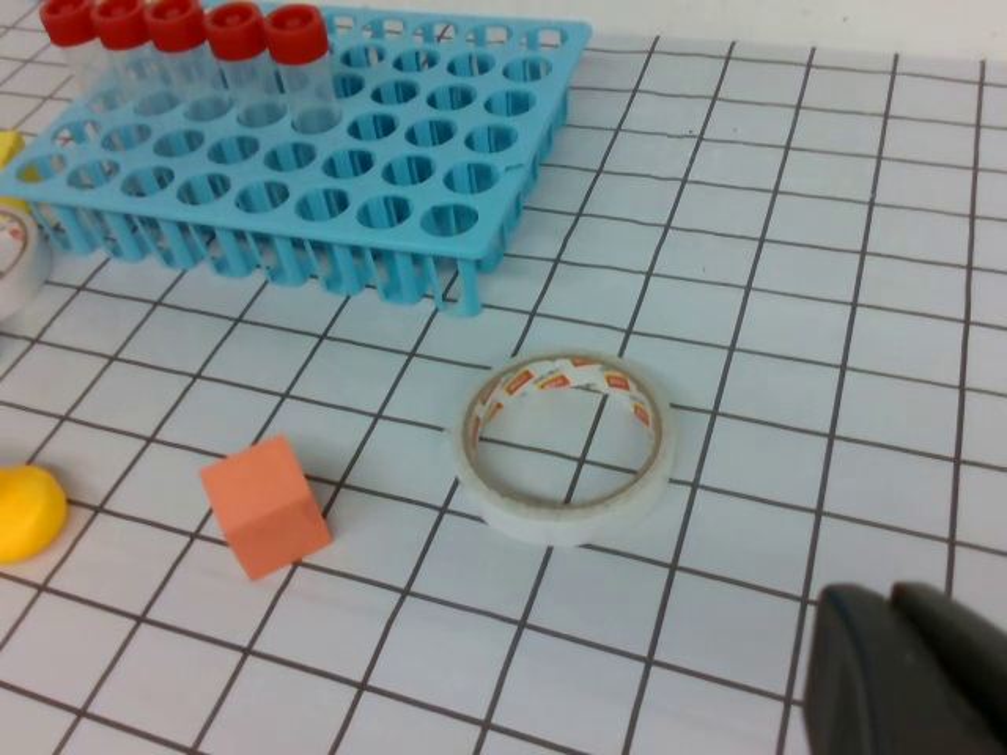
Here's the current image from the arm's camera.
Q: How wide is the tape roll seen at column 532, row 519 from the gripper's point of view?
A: Around 0.092 metres
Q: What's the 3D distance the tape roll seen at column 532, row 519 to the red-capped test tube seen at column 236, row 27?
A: Around 0.294 metres
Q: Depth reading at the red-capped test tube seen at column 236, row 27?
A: Around 0.480 metres
